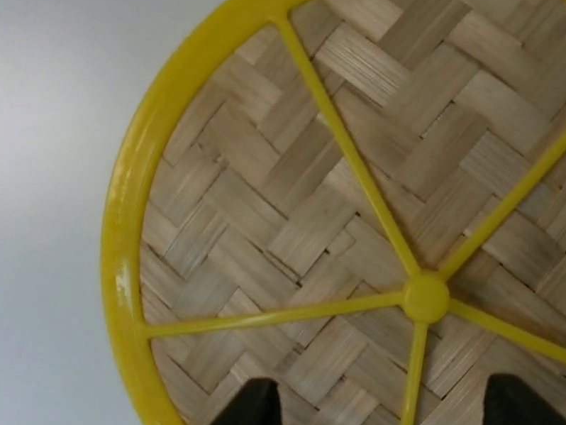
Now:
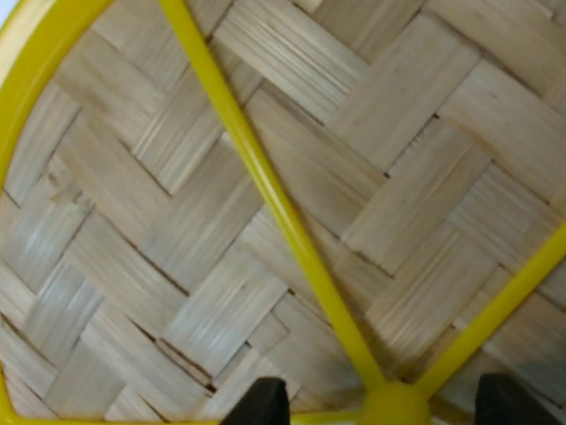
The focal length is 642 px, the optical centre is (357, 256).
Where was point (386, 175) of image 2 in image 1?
[421, 137]
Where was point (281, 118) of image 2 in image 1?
[355, 104]
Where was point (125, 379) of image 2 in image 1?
[238, 283]
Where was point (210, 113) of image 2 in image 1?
[310, 102]
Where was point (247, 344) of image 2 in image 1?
[326, 251]
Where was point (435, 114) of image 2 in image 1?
[451, 101]
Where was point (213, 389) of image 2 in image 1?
[300, 285]
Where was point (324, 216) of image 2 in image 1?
[381, 163]
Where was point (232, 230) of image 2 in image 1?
[321, 174]
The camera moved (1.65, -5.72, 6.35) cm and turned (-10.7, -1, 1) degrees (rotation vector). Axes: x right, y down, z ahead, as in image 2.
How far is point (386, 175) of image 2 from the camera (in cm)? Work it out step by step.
Same point in image 1: (421, 137)
Lens distortion: small
Without the rotation = (421, 137) rotated by (10.7, 1, -1) degrees = (433, 5)
Parallax in y = 5 - 175 = -170 px
Pixels from centre = 5 - 256 = -251 px
Depth = (focal length * move down - pixels from centre * move ahead) / parallax = (642 * (-5.72) - (-251) * 6.35) / (-170) = (-3672.24 - (-1593.85)) / (-170) = -2078.39 / (-170) = 12.2 cm
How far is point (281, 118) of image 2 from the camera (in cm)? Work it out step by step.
Same point in image 1: (355, 104)
Lens distortion: small
Without the rotation = (355, 104) rotated by (10.7, 1, -1) degrees = (363, -30)
Parallax in y = -30 - 118 = -148 px
Pixels from centre = -30 - 256 = -286 px
Depth = (focal length * move down - pixels from centre * move ahead) / parallax = (642 * (-5.72) - (-286) * 6.35) / (-148) = (-3672.24 - (-1816.1)) / (-148) = -1856.14 / (-148) = 12.5 cm
